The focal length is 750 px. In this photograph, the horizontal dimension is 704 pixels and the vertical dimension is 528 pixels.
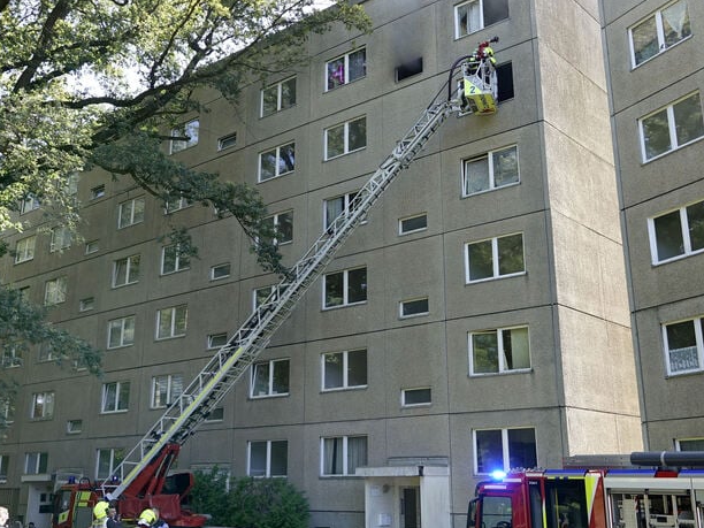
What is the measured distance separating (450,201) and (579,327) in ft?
16.5

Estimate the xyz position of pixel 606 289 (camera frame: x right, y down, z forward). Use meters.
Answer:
(7.00, 0.70, 20.14)

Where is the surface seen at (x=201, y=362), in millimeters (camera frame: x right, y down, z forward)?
(-5119, 3386, 26150)

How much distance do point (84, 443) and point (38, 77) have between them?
1584 cm

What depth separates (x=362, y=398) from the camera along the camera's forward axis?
2130 centimetres

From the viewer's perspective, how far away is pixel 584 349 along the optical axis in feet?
60.5

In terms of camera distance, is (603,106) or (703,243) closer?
(703,243)

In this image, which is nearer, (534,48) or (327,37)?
(534,48)

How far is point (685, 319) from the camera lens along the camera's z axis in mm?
15087

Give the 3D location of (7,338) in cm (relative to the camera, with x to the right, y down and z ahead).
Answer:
(-798, 173, 1804)

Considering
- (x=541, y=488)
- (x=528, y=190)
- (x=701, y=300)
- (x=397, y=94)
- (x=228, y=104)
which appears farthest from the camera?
(x=228, y=104)

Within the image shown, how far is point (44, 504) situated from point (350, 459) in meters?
16.2

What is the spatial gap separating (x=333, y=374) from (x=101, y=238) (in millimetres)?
15029

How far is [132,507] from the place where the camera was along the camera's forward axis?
1894 cm

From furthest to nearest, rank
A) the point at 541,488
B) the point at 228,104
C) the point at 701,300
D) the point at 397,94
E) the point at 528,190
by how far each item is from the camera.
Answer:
1. the point at 228,104
2. the point at 397,94
3. the point at 528,190
4. the point at 701,300
5. the point at 541,488

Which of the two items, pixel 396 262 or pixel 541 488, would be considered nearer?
pixel 541 488

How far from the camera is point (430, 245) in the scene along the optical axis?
68.4 feet

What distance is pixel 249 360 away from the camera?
21467mm

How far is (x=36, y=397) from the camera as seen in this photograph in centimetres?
3399

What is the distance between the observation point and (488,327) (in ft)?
62.5

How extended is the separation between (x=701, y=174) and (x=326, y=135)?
12.8 metres

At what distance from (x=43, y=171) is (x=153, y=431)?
737cm

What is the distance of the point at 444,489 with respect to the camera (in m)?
18.4
